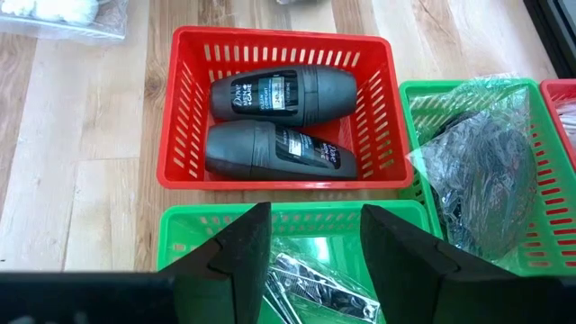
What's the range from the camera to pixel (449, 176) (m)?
Approximately 0.148 m.

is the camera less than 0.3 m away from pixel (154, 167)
Yes.

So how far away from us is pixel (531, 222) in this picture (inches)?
Approximately 8.7 in.

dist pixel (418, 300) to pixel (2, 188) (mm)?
Approximately 269 mm.

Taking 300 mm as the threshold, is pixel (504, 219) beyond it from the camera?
No.

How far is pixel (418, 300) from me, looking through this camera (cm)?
Approximately 6.6 cm.

